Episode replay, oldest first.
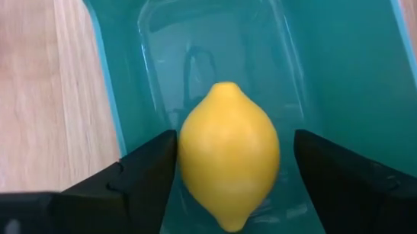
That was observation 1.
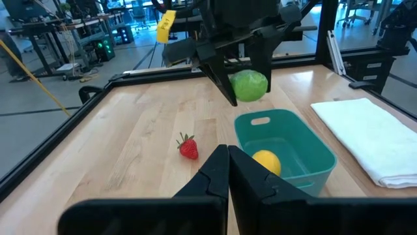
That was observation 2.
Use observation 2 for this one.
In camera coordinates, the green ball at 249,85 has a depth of 264 mm.
